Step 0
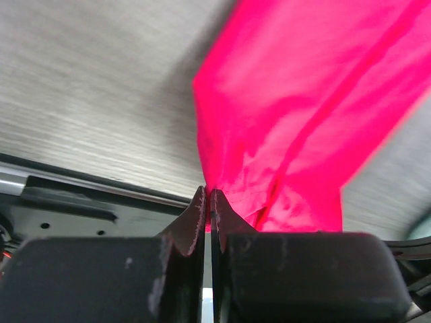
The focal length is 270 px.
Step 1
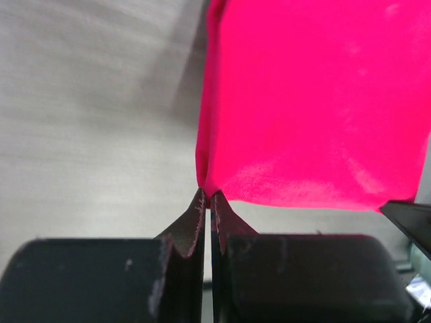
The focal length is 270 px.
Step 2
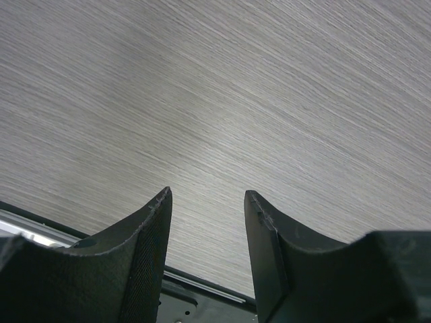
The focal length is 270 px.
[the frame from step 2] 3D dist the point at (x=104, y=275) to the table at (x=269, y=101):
27.0cm
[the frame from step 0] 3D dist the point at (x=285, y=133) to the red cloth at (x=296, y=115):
1.7cm
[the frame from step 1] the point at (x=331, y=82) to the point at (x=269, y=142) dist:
6.7cm
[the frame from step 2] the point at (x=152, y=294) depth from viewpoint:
9.9cm
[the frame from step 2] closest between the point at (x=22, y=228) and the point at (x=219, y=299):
The point at (x=22, y=228)
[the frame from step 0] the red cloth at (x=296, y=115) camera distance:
21.9cm
